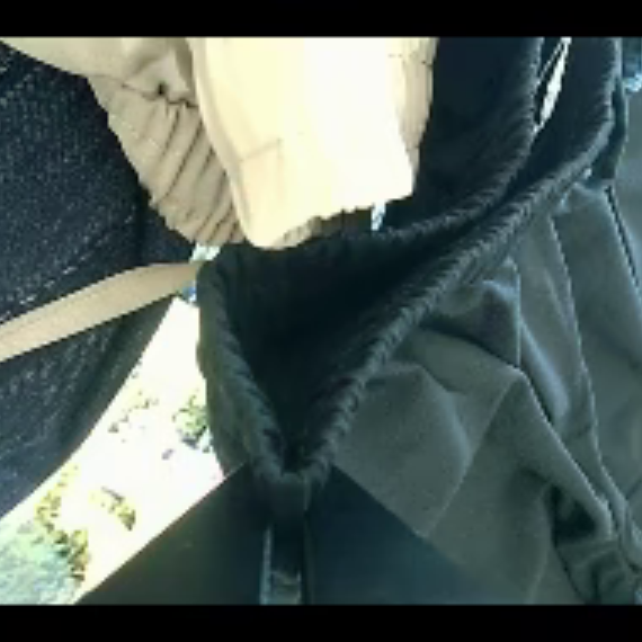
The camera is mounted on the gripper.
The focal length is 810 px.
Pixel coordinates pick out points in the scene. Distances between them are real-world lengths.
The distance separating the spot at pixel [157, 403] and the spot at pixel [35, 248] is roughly 8.6 centimeters.
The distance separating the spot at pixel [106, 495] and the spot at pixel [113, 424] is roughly 2.4 centimeters.
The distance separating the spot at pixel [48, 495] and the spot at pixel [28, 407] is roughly 3.6 centimeters.
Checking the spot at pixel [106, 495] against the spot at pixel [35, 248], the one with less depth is the spot at pixel [35, 248].
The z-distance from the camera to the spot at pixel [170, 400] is 28.0 centimeters.
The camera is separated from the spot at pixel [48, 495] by 25.6 centimeters.
